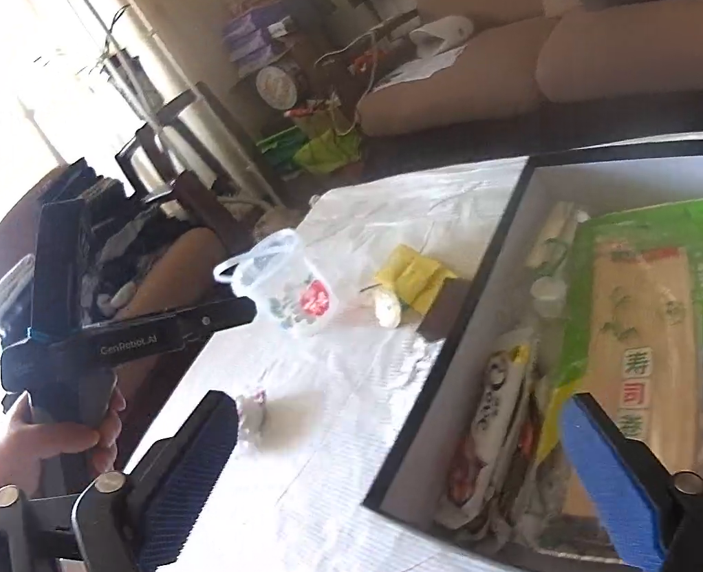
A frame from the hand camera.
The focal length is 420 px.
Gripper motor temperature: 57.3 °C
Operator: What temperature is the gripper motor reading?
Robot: The gripper motor is reading 57.3 °C.
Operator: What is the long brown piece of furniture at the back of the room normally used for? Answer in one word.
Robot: Sitting
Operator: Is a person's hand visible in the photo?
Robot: Yes, it is.
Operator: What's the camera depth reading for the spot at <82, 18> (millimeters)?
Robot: About 1082 millimeters
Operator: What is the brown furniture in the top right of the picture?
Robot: A sofa
